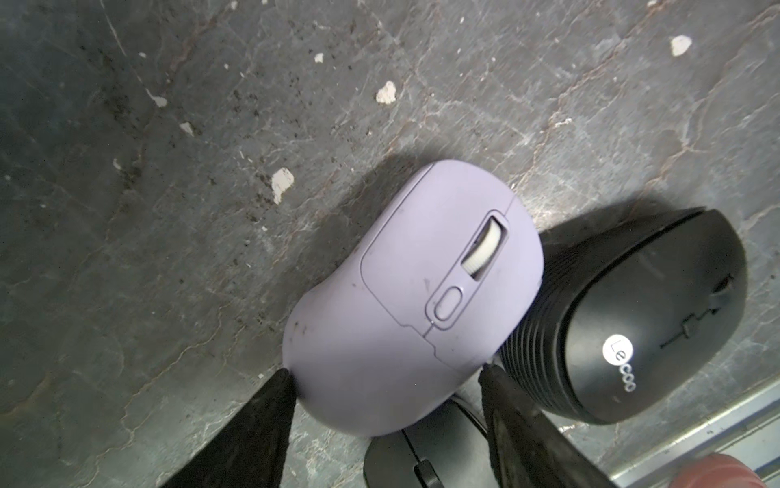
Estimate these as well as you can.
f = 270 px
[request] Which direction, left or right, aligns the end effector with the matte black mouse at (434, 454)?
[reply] right
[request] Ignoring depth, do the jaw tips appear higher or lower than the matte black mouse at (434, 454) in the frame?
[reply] higher
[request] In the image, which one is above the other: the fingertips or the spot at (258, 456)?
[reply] the fingertips
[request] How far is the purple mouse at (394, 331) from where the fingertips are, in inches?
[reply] 1.2
